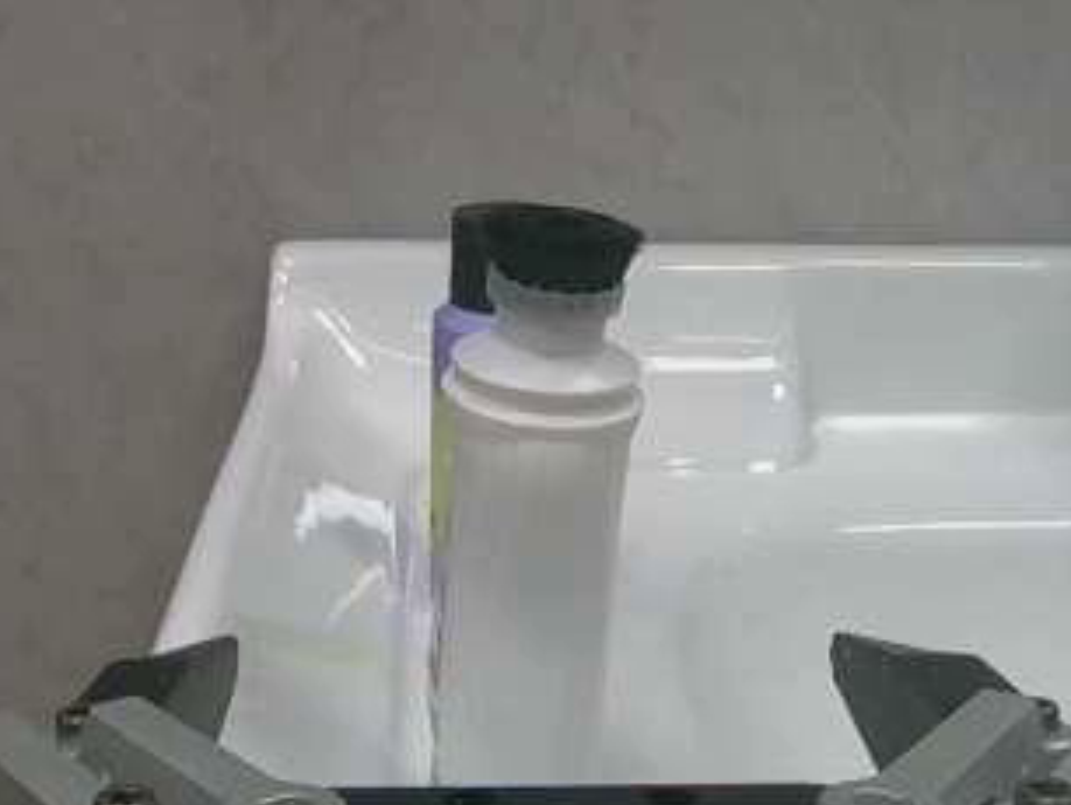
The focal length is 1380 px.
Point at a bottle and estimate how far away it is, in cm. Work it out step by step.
Position in the image: (544, 393)
Opposite edges: (451, 492), (622, 500)
Apparent size = √((622 − 451)² + (500 − 492)²) = 171 px
Physical size ≈ 3.4 cm
Depth = focal length × physical size / apparent size = 1380 × 3.4 / 171 = 27.4 cm
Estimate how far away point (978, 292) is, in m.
0.573
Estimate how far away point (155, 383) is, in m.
0.600
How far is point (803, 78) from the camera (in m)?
0.565
